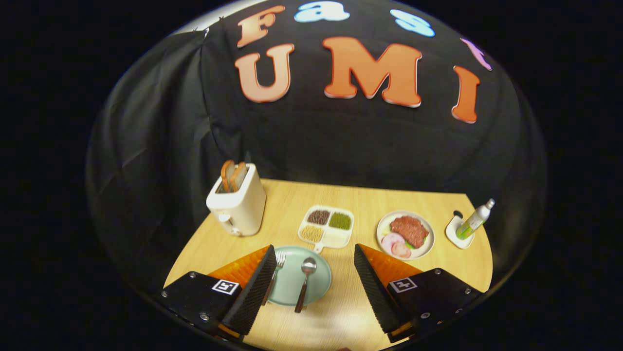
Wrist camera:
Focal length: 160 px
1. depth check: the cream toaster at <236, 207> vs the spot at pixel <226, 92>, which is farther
The spot at pixel <226, 92>
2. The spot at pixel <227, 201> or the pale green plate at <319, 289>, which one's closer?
The pale green plate at <319, 289>
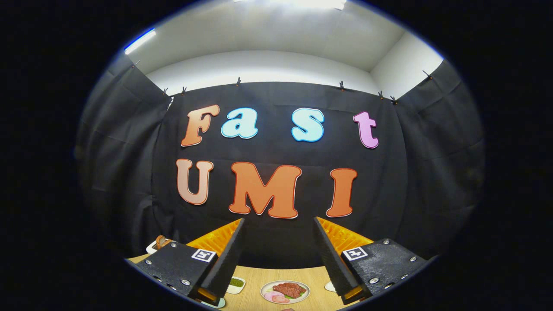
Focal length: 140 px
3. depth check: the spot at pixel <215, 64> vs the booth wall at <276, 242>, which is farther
The spot at pixel <215, 64>
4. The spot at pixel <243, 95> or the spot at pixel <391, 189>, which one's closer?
The spot at pixel <391, 189>
